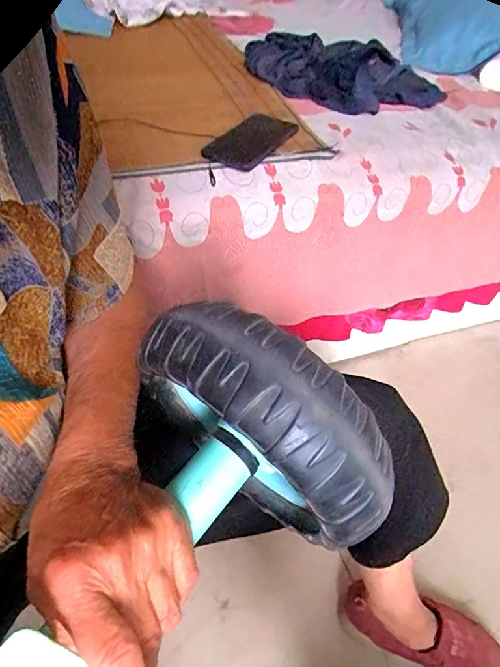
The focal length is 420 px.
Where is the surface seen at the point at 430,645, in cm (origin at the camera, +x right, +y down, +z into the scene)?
(23.3, 40.2, 54.2)

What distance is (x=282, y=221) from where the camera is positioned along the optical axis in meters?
0.59

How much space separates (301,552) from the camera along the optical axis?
2.218 feet

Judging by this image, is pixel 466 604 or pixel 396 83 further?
pixel 396 83

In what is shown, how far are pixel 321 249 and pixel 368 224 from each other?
0.08 m

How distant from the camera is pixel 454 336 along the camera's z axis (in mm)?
1025

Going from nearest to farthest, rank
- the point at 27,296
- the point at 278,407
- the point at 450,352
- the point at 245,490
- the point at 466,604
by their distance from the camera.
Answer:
1. the point at 278,407
2. the point at 27,296
3. the point at 245,490
4. the point at 466,604
5. the point at 450,352

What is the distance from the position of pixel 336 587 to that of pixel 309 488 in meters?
0.54

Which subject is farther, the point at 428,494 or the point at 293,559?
the point at 293,559

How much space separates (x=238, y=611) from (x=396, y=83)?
98.0 cm

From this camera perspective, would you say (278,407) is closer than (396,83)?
Yes

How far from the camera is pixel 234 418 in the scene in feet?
0.71

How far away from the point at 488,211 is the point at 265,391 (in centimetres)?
79.5

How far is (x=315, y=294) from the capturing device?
2.202 feet

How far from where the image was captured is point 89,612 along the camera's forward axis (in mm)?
189

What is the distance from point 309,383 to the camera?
21.5 cm

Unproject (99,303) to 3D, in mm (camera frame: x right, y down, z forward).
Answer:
(-119, -24, 333)

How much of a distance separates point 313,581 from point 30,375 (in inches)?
22.36

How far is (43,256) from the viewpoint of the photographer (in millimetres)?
237

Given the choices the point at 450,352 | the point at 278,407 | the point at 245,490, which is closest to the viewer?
the point at 278,407

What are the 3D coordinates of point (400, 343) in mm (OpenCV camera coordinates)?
(342, 23, 956)

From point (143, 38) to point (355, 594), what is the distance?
129.6 centimetres

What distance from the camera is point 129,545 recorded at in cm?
21.1
